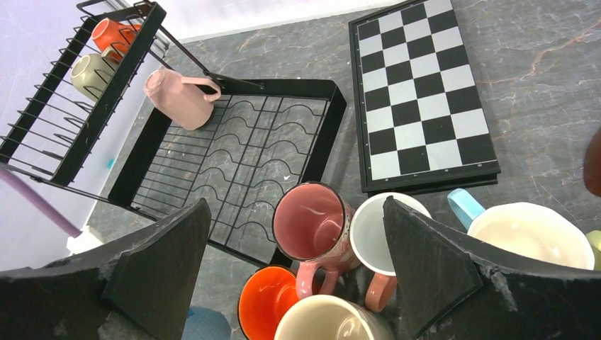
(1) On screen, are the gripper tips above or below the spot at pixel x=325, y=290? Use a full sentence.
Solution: In the image, the gripper tips are above the spot at pixel x=325, y=290.
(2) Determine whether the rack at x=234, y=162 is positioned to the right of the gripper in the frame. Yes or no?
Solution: No
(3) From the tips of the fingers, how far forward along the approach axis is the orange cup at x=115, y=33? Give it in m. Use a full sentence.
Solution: Along the gripper's pointing direction, the orange cup at x=115, y=33 lies ahead of the fingertips by 0.348 m.
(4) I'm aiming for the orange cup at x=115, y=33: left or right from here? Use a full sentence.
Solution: Relative to my fingers, the orange cup at x=115, y=33 is on my left.
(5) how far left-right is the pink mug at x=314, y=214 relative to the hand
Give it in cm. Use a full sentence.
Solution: The side-to-side move that centers the gripper on the pink mug at x=314, y=214 is 2.2 cm right.
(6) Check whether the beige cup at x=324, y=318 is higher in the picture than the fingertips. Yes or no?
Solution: No.
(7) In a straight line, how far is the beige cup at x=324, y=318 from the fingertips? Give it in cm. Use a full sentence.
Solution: The beige cup at x=324, y=318 lies roughly 21.6 cm from the fingertips.
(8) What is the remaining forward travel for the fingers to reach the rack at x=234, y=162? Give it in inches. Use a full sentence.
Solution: Ignoring sideways offset, the rack at x=234, y=162 is ahead of the fingertips along the gripper's axis by 10.6 in.
